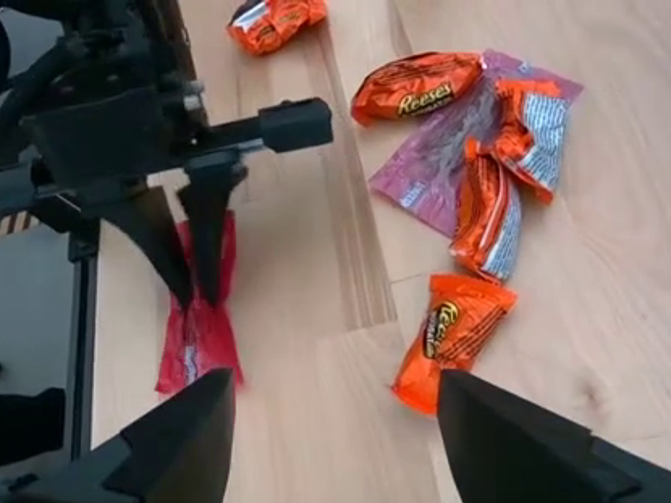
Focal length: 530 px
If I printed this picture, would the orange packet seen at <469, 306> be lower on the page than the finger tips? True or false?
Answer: false
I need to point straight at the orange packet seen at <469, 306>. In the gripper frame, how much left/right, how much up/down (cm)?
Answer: 7.2 right; 3.4 down
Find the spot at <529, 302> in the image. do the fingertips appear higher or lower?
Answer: lower
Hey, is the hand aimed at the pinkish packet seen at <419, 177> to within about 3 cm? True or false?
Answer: false
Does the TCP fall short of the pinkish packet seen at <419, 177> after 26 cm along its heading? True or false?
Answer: false
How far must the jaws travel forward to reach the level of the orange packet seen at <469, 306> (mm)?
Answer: 128
